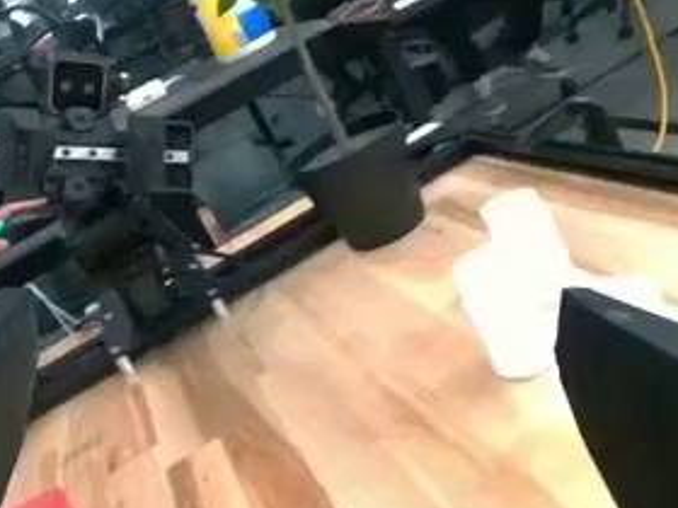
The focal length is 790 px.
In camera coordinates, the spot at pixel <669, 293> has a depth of 48.9 centimeters.
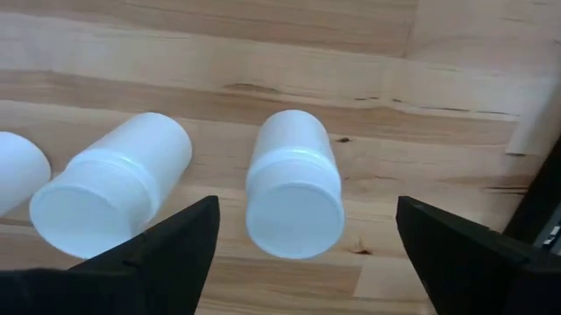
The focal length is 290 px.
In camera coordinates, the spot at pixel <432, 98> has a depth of 15.0 centimeters.
